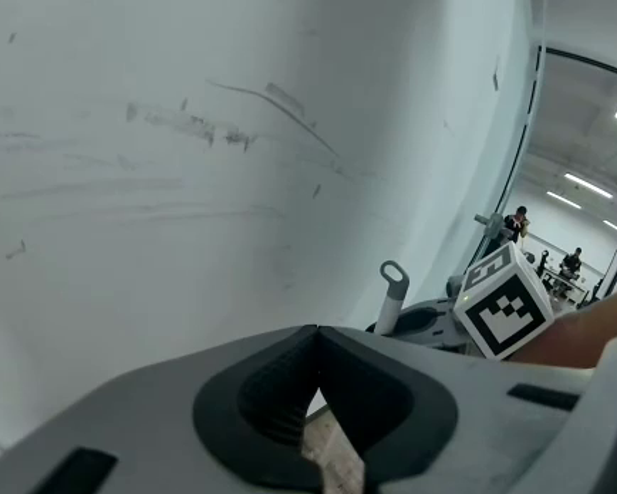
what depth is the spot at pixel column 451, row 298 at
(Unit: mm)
The camera is 215 mm from the spot at pixel column 451, row 298.
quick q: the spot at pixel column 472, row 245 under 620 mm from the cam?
no
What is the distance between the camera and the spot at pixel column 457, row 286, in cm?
I'd say 20.7 cm.
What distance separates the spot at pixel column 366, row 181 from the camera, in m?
Approximately 0.243 m.
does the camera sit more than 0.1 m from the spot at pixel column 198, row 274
yes
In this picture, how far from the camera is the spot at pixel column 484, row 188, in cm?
I'd estimate 80.4 cm.
